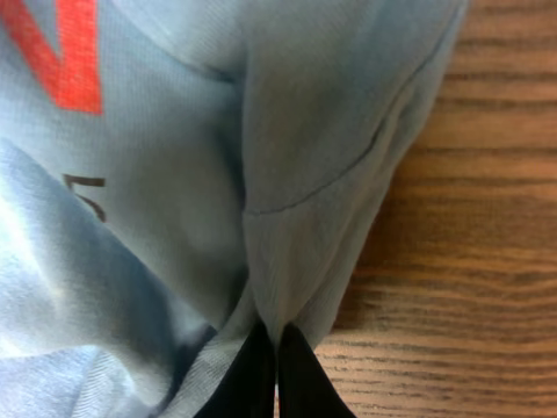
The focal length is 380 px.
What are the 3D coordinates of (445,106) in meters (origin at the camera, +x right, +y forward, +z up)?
(0.037, 0.083, 0.023)

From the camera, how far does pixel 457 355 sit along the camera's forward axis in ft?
0.328

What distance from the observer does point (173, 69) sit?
0.275 feet

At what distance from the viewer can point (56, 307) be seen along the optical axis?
0.102m

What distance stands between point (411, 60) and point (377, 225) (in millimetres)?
38

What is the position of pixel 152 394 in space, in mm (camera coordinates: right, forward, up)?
(-37, 111, -55)

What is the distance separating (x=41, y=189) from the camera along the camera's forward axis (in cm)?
9.4

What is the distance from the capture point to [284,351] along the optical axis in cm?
7.6

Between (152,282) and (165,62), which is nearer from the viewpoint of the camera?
(165,62)

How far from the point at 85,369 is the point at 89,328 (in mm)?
22

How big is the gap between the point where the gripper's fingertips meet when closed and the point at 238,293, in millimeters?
16

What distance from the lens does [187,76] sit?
8.4 centimetres

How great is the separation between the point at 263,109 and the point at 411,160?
3.6cm

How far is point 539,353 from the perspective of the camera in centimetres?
9.7

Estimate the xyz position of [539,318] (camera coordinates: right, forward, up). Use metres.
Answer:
(0.066, 0.094, -0.028)

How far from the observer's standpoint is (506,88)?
81 mm

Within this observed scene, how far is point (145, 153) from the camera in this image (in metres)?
0.088

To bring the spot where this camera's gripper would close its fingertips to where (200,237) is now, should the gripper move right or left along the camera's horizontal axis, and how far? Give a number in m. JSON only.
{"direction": "left", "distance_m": 0.019}

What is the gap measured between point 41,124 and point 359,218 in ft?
0.259

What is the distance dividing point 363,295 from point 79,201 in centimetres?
7.7

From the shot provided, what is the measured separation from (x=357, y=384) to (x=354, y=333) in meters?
0.017

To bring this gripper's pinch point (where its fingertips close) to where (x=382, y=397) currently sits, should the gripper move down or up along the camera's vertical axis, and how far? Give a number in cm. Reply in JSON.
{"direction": "down", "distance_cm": 1.9}

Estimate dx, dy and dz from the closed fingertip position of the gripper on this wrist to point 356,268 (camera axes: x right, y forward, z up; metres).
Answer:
(0.021, 0.001, 0.019)
